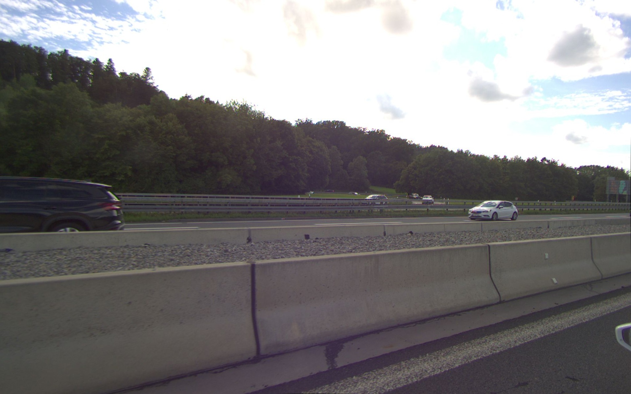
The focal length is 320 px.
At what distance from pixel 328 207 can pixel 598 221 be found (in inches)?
574

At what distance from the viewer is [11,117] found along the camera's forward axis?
1515 inches

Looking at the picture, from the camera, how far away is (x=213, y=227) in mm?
5509

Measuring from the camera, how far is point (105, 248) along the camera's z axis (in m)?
4.45

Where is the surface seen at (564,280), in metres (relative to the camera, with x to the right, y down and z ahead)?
(4.54, 1.44, 5.97)

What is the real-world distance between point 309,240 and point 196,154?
52789 mm

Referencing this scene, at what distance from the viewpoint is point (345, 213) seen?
23526 mm

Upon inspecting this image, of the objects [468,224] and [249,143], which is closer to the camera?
[468,224]

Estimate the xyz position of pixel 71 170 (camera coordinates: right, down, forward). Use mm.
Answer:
(-29772, -3320, 39013)

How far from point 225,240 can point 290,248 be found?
4.21 ft

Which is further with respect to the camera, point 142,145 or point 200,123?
point 200,123

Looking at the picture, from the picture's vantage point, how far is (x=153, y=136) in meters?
42.5

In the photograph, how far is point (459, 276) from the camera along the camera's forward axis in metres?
4.79

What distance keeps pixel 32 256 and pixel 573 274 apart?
8677 mm

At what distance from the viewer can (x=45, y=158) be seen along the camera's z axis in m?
38.2

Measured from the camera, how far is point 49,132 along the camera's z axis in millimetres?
39058

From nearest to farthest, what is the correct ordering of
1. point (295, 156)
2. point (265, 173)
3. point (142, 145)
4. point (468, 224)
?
point (468, 224) → point (142, 145) → point (265, 173) → point (295, 156)

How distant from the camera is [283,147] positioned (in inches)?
2382

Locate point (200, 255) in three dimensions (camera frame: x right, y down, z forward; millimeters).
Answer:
(-1535, 714, 4251)

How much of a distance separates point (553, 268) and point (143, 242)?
23.3 feet

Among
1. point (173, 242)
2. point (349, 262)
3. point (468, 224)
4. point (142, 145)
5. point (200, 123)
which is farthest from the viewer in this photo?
point (200, 123)

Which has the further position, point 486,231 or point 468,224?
point 468,224

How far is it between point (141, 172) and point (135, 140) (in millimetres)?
4069
